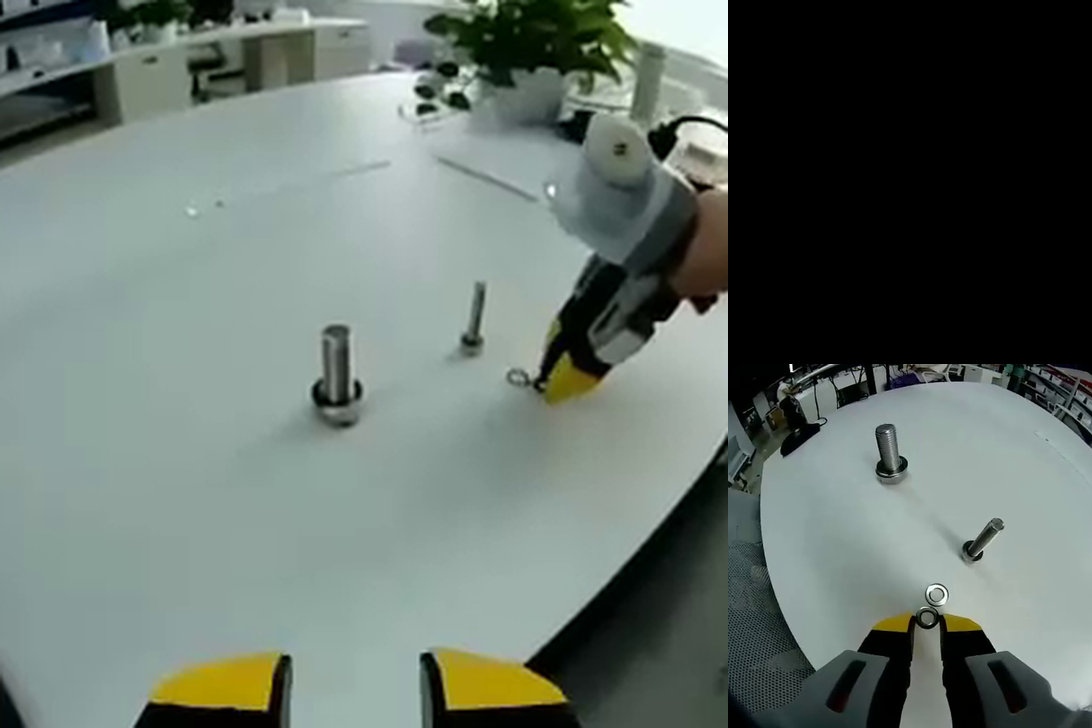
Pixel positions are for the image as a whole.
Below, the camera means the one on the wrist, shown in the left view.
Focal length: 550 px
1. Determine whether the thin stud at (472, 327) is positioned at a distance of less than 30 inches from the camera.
Yes
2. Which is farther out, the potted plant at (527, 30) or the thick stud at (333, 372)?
The potted plant is the more distant one.
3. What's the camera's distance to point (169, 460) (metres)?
The camera is 0.35 metres from point (169, 460).
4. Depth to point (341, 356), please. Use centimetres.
Maybe 34 centimetres.
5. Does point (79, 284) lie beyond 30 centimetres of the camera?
Yes
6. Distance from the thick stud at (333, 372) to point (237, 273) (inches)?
My estimate is 9 inches.
